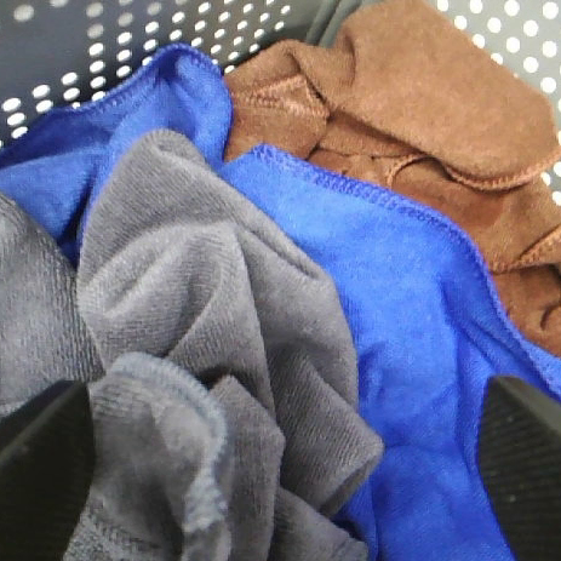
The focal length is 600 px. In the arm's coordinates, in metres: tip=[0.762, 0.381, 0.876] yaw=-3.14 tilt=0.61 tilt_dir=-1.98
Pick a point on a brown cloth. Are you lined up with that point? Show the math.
Brown cloth: pixel (406, 109)
Going straight down, the gripper lands at: (230, 407)
Offset right in the picture ≈ 0.070 m
Offset up in the picture ≈ 0.110 m
Picture right, in the arm's axes = (cos(yaw), sin(yaw)) = (cos(-3.14), sin(-3.14)) = (-1.000, -0.002)
Picture up, in the arm's axes = (-sin(yaw), cos(yaw)) = (0.002, -1.000)
Move = offset right × picture right + offset up × picture up = 0.070 × (-1.000, -0.002) + 0.110 × (0.002, -1.000) = (-0.070, -0.110) m
Target = tip + move = (0.762, 0.381) + (-0.070, -0.110) = (0.692, 0.271) m
Distance to move = √((-0.070)² + (-0.110)²) = 0.130 m
Lined up (within 0.02 m)? 0.130 ≥ 0.02, so no
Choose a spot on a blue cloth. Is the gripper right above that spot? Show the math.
Blue cloth: pixel (434, 332)
Going straight down, the gripper lands at: (230, 407)
Offset right in the picture ≈ 0.089 m
Offset up in the picture ≈ 0.027 m
Picture right, in the arm's axes = (cos(yaw), sin(yaw)) = (cos(-3.14), sin(-3.14)) = (-1.000, -0.002)
Picture up, in the arm's axes = (-sin(yaw), cos(yaw)) = (0.002, -1.000)
Move = offset right × picture right + offset up × picture up = 0.089 × (-1.000, -0.002) + 0.027 × (0.002, -1.000) = (-0.089, -0.027) m
Target = tip + move = (0.762, 0.381) + (-0.089, -0.027) = (0.673, 0.354) m
Distance to move = √((-0.089)² + (-0.027)²) = 0.093 m
Lined up (within 0.02 m)? 0.093 ≥ 0.02, so no
